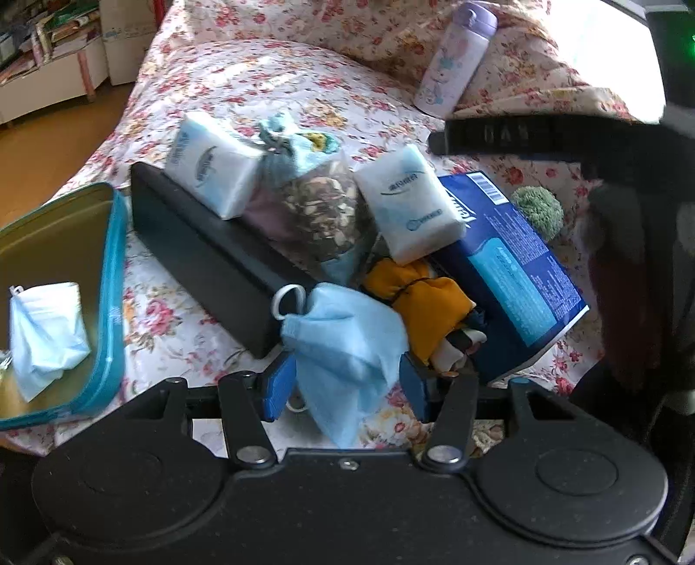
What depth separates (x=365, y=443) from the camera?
0.193 meters

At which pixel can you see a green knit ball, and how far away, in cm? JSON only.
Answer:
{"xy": [539, 209], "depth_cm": 28.1}

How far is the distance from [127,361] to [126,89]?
5.150 feet

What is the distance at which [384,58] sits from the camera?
0.512 metres

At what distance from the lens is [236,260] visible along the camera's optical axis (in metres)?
0.173

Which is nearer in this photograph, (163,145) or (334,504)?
(334,504)

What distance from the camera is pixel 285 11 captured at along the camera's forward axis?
0.506m

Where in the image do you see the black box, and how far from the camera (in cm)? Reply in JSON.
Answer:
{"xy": [209, 248], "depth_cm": 18.0}

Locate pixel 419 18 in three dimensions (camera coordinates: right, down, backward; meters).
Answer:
(0.125, -0.478, -0.434)

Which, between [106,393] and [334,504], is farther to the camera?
[106,393]

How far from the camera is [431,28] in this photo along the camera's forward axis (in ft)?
1.234

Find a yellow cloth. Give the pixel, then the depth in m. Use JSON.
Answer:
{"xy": [426, 300], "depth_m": 0.200}

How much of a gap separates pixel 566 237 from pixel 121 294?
16.64 inches

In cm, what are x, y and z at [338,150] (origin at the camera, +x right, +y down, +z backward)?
(-0.9, -8.9, -20.7)

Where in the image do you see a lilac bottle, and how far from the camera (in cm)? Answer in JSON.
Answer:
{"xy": [456, 57], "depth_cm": 35.4}

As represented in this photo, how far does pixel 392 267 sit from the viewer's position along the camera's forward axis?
21.8 cm

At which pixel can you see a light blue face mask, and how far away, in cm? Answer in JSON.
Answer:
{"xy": [348, 343], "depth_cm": 14.9}

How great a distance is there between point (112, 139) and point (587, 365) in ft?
2.468

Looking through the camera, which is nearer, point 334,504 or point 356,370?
point 334,504

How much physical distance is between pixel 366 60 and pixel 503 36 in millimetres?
294

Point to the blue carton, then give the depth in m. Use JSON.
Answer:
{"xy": [513, 270], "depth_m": 0.213}

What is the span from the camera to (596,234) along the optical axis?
5.28 inches

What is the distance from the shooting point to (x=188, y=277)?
0.211 m
